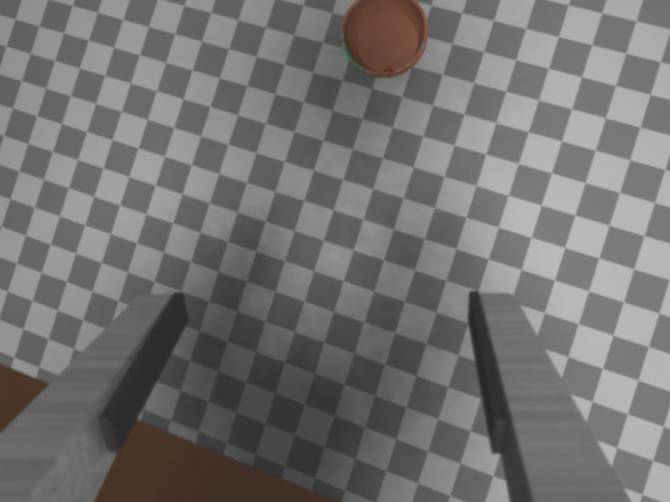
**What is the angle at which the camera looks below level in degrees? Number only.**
76

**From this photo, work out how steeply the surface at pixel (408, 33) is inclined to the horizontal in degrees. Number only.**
0

